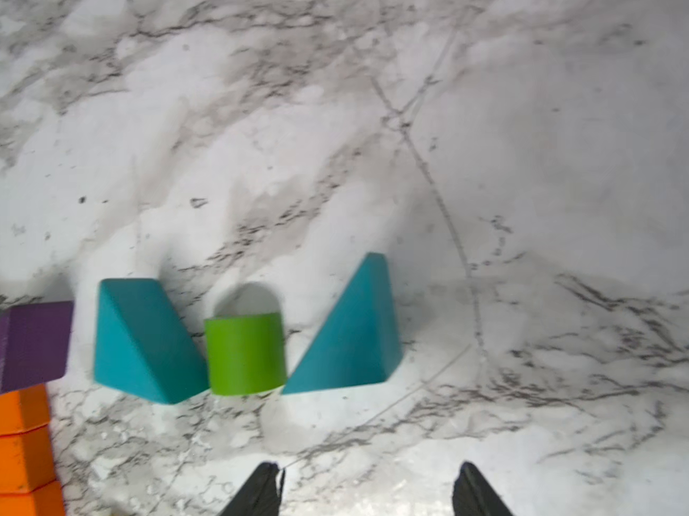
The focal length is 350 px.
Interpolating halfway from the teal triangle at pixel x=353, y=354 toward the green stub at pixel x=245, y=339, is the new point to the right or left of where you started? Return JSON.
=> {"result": "left"}
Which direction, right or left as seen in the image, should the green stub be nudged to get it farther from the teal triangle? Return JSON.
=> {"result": "left"}
